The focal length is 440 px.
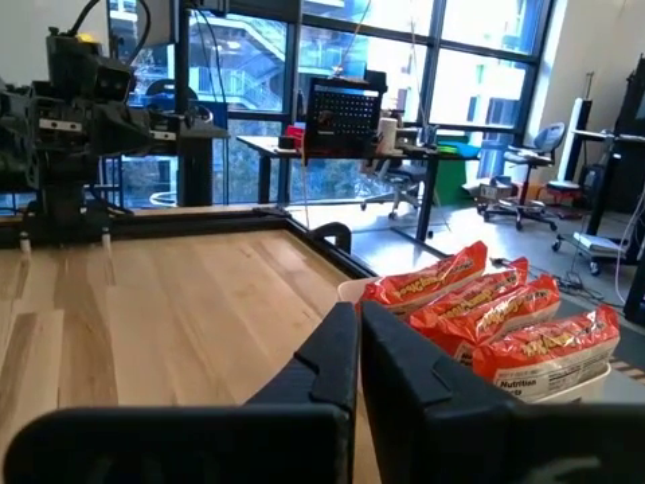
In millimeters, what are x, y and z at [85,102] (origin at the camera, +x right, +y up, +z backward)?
(-281, 165, -514)

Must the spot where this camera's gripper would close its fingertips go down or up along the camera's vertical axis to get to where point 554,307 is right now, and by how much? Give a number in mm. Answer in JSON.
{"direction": "down", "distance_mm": 28}

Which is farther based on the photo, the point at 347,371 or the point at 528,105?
the point at 528,105

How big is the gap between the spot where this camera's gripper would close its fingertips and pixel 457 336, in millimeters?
179

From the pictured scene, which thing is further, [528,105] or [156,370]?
[528,105]

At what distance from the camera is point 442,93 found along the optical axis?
14.881 ft

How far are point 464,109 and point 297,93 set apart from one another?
1.909 m

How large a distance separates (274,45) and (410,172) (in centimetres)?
165.3

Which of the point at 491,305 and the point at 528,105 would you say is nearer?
the point at 491,305

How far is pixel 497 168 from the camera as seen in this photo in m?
4.960

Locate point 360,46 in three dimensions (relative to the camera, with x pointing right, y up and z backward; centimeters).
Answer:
(35.5, 180.7, -403.5)

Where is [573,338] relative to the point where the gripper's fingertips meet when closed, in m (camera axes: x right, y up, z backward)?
(0.153, -0.044, -0.174)

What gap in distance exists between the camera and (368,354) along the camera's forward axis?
3.40 inches

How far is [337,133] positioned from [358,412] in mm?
2192

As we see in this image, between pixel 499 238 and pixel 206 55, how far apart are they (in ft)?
9.374

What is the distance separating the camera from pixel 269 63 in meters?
3.759

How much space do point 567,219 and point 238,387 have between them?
186.21 inches

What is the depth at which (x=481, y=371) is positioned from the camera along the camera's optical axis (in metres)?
0.253

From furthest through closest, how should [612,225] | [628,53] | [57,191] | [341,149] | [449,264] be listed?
[628,53]
[612,225]
[341,149]
[57,191]
[449,264]

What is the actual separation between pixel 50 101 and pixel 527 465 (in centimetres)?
56.4

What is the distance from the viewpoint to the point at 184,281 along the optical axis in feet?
1.887

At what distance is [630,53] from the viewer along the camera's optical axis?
4715 mm

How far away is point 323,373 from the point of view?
0.222 ft

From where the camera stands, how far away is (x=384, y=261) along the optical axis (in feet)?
10.084

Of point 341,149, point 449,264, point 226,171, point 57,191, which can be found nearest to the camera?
point 449,264

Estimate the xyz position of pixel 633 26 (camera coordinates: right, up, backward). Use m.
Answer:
(3.313, 2.298, -4.631)

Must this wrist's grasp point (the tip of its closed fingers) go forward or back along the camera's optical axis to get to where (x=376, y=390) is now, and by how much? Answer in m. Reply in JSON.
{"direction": "back", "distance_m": 0.026}
